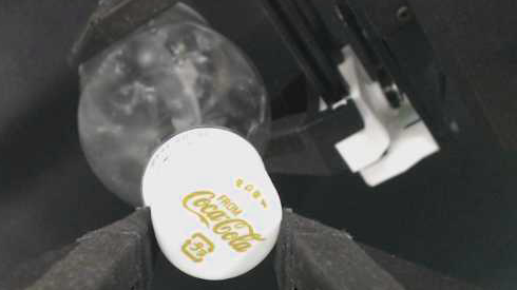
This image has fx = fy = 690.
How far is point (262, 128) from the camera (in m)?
0.241
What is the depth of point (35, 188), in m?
0.365
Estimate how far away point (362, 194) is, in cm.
40.1
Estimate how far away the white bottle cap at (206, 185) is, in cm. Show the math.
Physical size ~ 4.1 cm
Endpoints: (189, 129), (236, 276)
Size in pixels = sqrt((236 - 189)**2 + (276 - 129)**2) = 154 px
Depth = focal length * physical size / size in pixels = 690 * 4.1 / 154 = 18.4 cm
